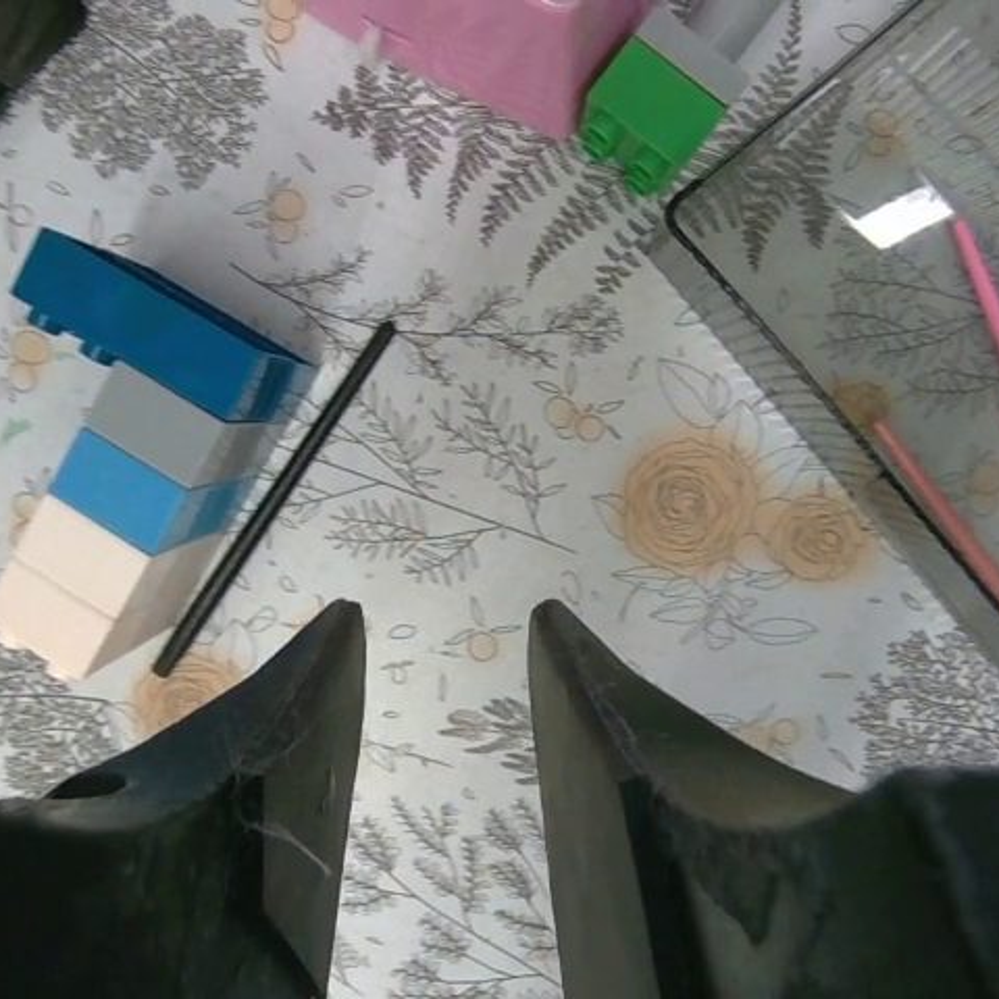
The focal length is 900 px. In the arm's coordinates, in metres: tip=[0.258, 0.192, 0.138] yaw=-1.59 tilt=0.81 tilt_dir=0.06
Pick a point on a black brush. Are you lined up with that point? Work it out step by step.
Black brush: at (21, 46)
Spot straight below the gripper: (488, 539)
Offset right in the image ≈ -0.137 m
Offset up in the image ≈ 0.150 m
Image right, in the arm's axes = (cos(yaw), sin(yaw)) = (cos(-1.59), sin(-1.59)) = (-0.019, -1.000)
Image up, in the arm's axes = (-sin(yaw), cos(yaw)) = (1.000, -0.019)
Move = offset right * image right + offset up * image up = -0.137 * (-0.019, -1.000) + 0.150 * (1.000, -0.019) = (0.153, 0.134) m
Goal = tip + move = (0.258, 0.192) + (0.153, 0.134) = (0.411, 0.326) m
Distance to move = sqrt(0.153^2 + 0.134^2) = 0.203 m
Lined up (within 0.02 m)? 0.203 >= 0.02, so no
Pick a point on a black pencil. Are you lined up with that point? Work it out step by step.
Black pencil: at (340, 400)
Spot straight below the gripper: (488, 539)
Offset right in the image ≈ -0.045 m
Offset up in the image ≈ 0.044 m
Image right, in the arm's axes = (cos(yaw), sin(yaw)) = (cos(-1.59), sin(-1.59)) = (-0.019, -1.000)
Image up, in the arm's axes = (-sin(yaw), cos(yaw)) = (1.000, -0.019)
Move = offset right * image right + offset up * image up = -0.045 * (-0.019, -1.000) + 0.044 * (1.000, -0.019) = (0.045, 0.044) m
Goal = tip + move = (0.258, 0.192) + (0.045, 0.044) = (0.303, 0.236) m
Distance to move = sqrt(0.045^2 + 0.044^2) = 0.063 m
Lined up (within 0.02 m)? 0.063 >= 0.02, so no
